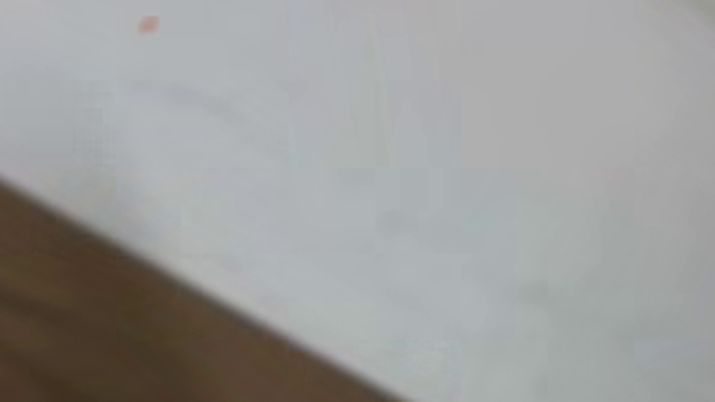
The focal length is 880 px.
(1) Tell me the distance from the viewpoint to the point at (x=101, y=327). (in centimetres)
Solution: 57.9
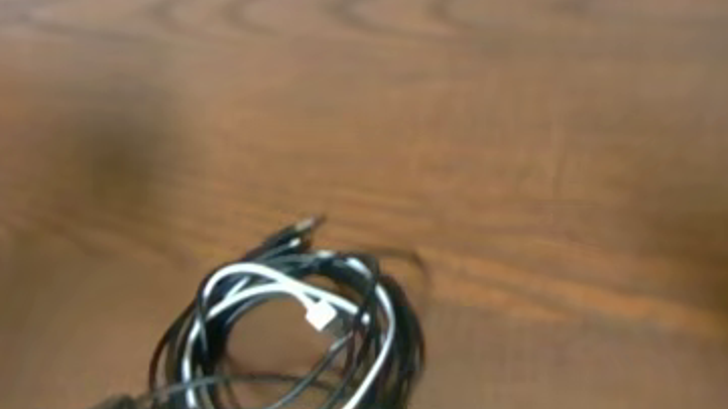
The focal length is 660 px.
(2) Tell me the distance from the viewpoint to the point at (x=51, y=81). (in centimetres)
Solution: 66.2
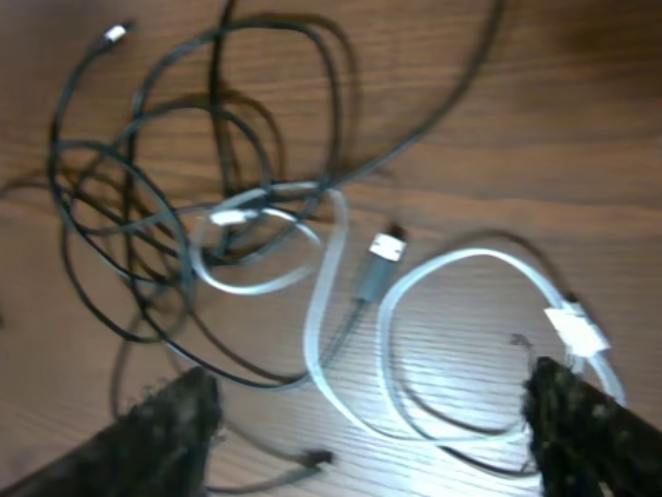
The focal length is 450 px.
(3) Tell me the distance from the viewpoint to the point at (x=353, y=240). (in centimetres)
Solution: 25.6
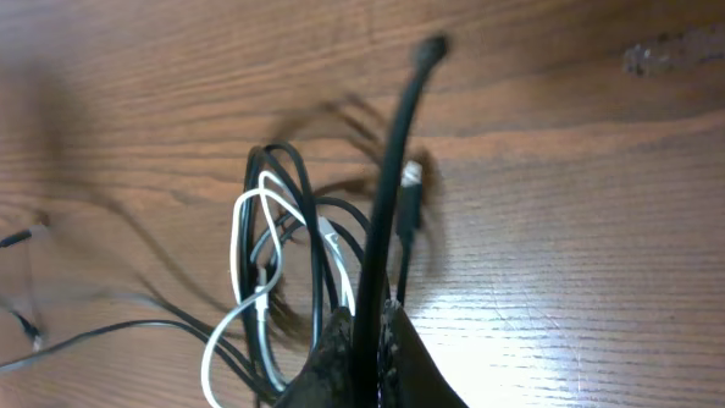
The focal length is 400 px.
(4) Tell me the distance from the viewpoint to the point at (x=684, y=89). (in centimetres)
Solution: 18.0
